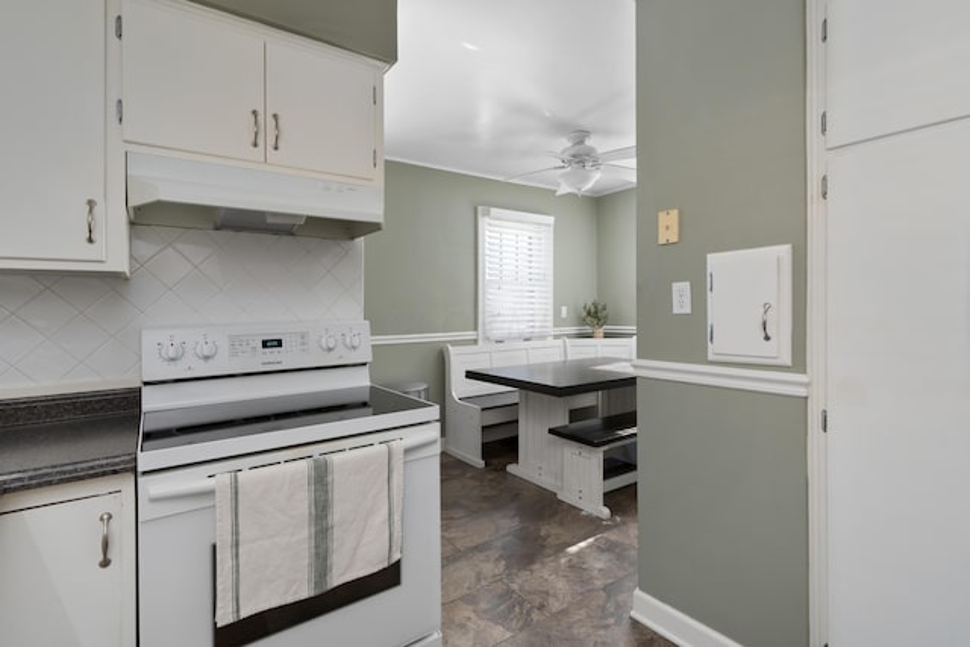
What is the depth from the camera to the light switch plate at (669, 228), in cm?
189.3
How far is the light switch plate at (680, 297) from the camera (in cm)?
186.0
